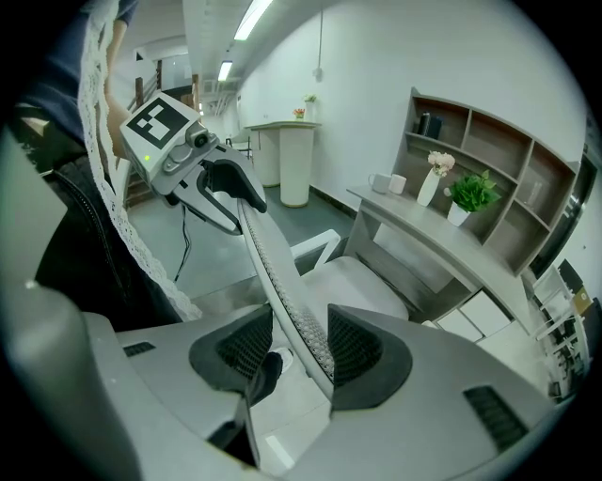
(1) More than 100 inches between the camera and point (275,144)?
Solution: No.
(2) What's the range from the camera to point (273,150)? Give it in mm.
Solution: Approx. 1511 millimetres.
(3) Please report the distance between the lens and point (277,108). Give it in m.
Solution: Approx. 1.369 metres.
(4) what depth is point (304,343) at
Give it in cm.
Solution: Approx. 8.7 centimetres.
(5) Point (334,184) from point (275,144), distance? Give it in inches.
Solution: Approx. 33.9 inches.
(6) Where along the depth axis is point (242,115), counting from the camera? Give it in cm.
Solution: Approx. 292.5 centimetres.
